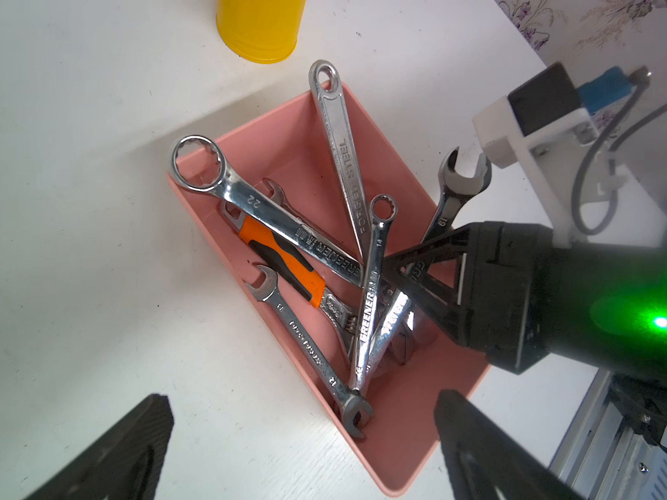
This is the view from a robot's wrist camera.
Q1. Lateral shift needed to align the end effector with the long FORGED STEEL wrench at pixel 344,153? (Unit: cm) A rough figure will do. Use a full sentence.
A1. The lateral shift required before the jaws line up with the long FORGED STEEL wrench at pixel 344,153 is 3 cm to the right.

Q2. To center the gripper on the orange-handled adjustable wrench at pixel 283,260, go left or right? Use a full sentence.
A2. The orange-handled adjustable wrench at pixel 283,260 lies to the gripper's left.

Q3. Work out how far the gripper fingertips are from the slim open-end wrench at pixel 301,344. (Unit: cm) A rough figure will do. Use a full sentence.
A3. The slim open-end wrench at pixel 301,344 is located 15 cm from the end effector's fingertips.

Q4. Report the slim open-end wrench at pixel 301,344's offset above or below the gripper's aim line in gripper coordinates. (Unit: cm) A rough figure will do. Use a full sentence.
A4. The up/down offset of the slim open-end wrench at pixel 301,344 from the tool axis, in gripper coordinates, is 9 cm down.

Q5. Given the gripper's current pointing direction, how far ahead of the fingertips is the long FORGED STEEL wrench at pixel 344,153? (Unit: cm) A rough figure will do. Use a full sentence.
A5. The remaining forward travel before the fingers are even with the long FORGED STEEL wrench at pixel 344,153 is 17 cm.

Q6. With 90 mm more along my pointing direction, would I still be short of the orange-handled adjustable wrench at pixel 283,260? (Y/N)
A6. Y

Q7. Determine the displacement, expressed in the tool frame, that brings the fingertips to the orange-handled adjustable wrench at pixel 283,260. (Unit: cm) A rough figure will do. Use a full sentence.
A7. In the end effector's own frame, reaching the orange-handled adjustable wrench at pixel 283,260 takes a move of 2 cm to the left, 3 cm down and 15 cm forward.

